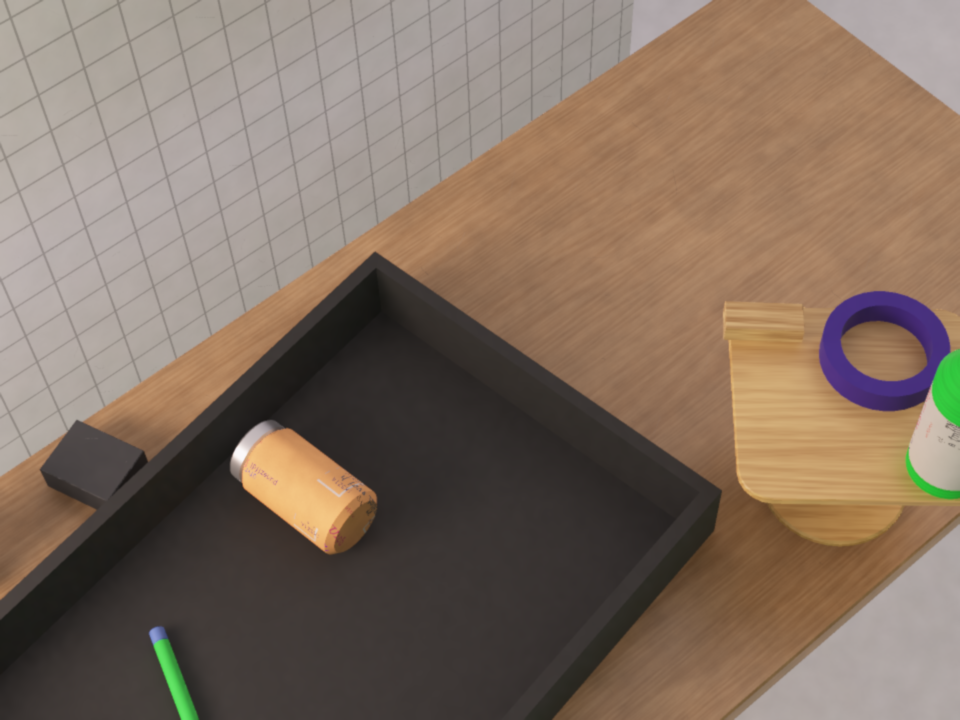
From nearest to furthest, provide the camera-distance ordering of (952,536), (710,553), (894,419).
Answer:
(894,419) → (710,553) → (952,536)

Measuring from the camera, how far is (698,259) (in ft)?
5.546

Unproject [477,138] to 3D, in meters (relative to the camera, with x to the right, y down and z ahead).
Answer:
(-0.003, -0.277, 2.146)

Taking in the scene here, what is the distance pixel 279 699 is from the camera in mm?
1450

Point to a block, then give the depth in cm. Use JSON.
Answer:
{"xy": [763, 321], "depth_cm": 145.8}

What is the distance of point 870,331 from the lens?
147.2cm

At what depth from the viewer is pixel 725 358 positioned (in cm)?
162.7

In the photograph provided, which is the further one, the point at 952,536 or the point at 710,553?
the point at 952,536

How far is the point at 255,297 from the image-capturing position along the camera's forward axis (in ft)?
6.719

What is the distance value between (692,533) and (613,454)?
10.9 centimetres

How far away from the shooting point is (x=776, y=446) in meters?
1.413

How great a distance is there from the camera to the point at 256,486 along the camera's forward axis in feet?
4.947

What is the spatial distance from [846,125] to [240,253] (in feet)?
2.266

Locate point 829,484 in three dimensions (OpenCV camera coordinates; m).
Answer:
(0.283, 0.101, 1.393)

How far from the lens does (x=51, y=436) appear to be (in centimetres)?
195.6

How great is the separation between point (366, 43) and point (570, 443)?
55.0cm

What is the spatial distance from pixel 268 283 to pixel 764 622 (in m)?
0.818
